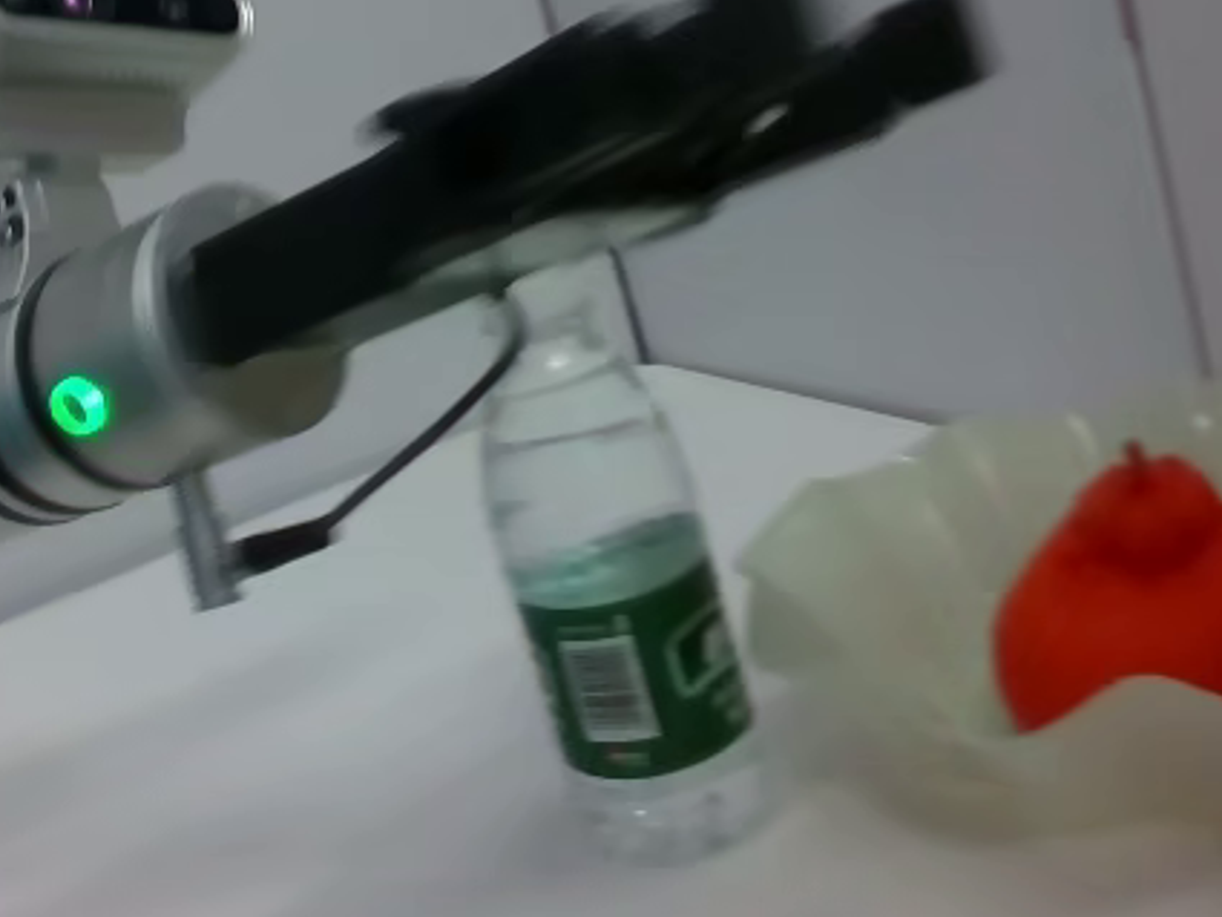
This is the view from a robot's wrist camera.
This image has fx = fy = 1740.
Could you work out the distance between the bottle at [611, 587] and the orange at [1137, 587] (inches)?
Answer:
That's roughly 5.6 inches.
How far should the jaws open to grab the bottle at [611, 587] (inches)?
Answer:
Probably around 2.3 inches.
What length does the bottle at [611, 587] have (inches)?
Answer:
It's 6.3 inches long.
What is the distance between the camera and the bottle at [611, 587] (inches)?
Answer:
19.0 inches, roughly.
